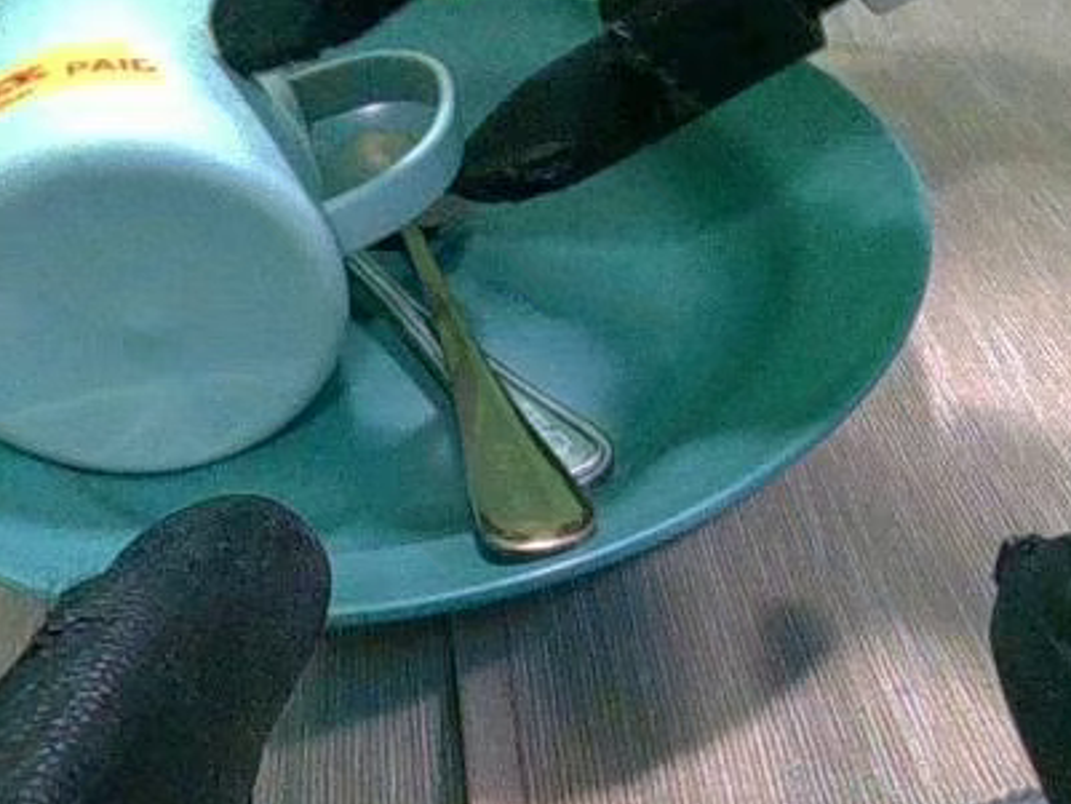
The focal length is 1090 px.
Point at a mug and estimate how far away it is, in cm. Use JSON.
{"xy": [126, 289], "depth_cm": 17.6}
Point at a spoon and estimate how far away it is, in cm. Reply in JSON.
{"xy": [530, 506], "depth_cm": 17.7}
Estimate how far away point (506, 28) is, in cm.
29.3
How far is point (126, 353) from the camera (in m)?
0.18
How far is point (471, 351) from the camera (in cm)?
21.1
